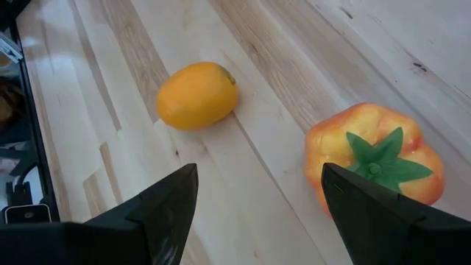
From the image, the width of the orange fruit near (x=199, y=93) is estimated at 7.5 centimeters.
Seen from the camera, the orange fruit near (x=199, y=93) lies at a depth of 20.2 centimeters.
